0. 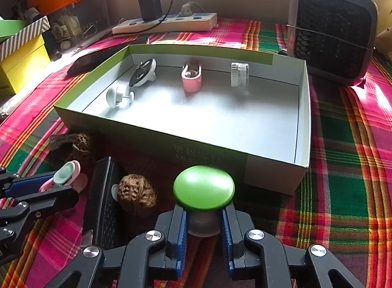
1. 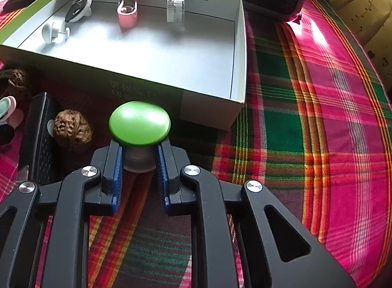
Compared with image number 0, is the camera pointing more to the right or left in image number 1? Right.
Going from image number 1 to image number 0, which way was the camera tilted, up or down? Up.
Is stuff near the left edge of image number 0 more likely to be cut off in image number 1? Yes.
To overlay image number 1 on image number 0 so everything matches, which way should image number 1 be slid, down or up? Down.
